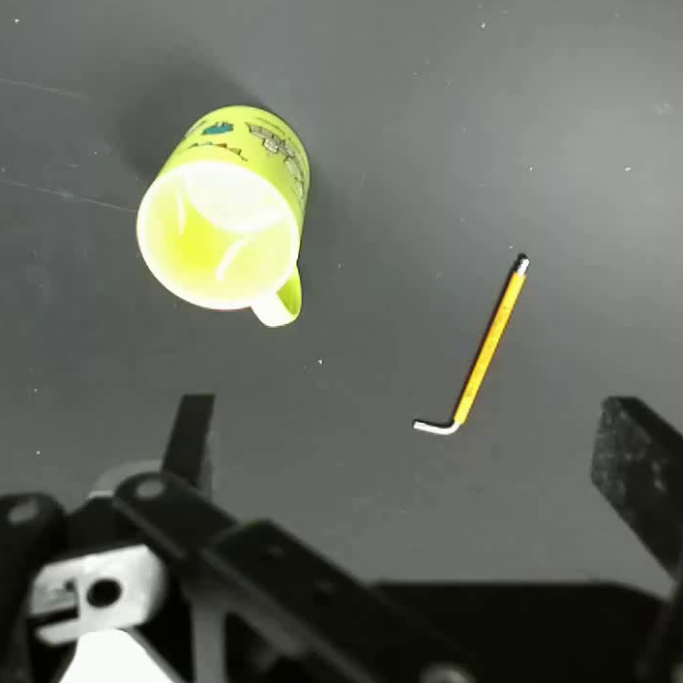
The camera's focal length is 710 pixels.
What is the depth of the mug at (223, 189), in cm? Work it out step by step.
True size ≈ 12.2 cm
Edges: (215, 309), (229, 106)
Size in pixels = √((229 − 215)² + (309 − 106)²) = 203 px
Depth = focal length × true size / size in pixels = 710 × 12.2 / 203 = 42.7 cm
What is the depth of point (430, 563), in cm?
64.9
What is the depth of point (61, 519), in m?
0.11
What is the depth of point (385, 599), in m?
0.08
